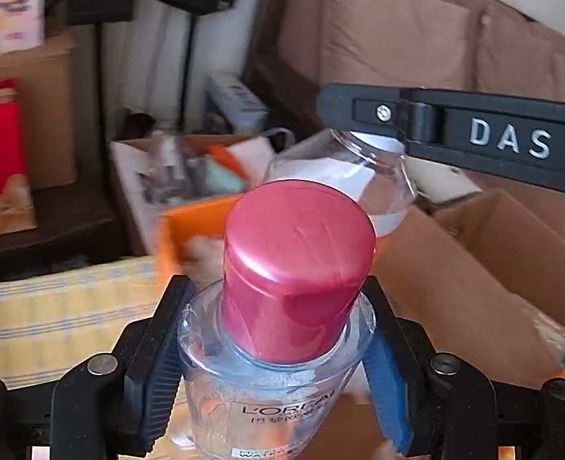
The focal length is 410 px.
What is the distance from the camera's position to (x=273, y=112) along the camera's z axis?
966 mm

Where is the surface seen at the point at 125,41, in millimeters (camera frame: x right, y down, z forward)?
(-393, -460, 885)

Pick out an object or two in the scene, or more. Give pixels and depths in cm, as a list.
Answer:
- pink-red cap (299, 269): 6.3 cm
- yellow checked tablecloth (10, 332): 29.7 cm

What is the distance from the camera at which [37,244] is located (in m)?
0.591

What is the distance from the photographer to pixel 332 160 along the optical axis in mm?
160

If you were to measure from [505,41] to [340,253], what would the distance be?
156.3 centimetres

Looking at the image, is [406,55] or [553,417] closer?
[553,417]

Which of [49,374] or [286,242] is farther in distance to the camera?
[49,374]

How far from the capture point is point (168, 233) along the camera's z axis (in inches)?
12.57

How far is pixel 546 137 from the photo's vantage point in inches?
2.84

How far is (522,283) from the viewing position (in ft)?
1.882

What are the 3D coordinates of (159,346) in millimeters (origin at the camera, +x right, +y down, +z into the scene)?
(-27, 26, 84)

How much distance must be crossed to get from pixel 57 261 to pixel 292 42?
782 mm

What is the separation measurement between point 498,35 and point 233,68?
0.949 meters

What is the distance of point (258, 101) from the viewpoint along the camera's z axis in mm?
984

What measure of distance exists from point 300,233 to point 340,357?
0.117ft

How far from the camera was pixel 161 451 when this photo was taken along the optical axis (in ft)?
0.885

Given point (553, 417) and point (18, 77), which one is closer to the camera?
point (553, 417)
